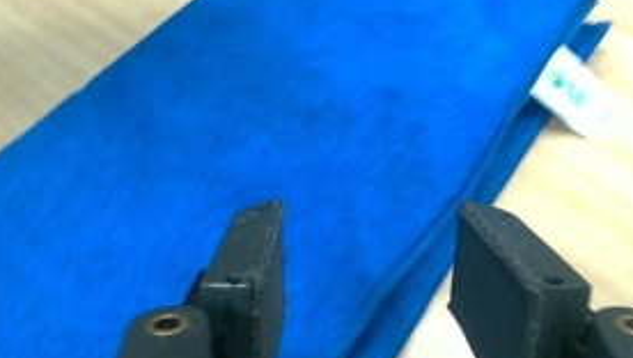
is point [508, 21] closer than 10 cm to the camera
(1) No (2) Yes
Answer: (1) No
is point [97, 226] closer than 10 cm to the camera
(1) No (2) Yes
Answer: (1) No
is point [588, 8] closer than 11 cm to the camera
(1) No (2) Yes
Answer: (1) No
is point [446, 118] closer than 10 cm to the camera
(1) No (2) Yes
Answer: (1) No
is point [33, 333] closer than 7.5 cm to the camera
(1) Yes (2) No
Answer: (2) No
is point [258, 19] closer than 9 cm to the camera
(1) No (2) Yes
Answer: (1) No
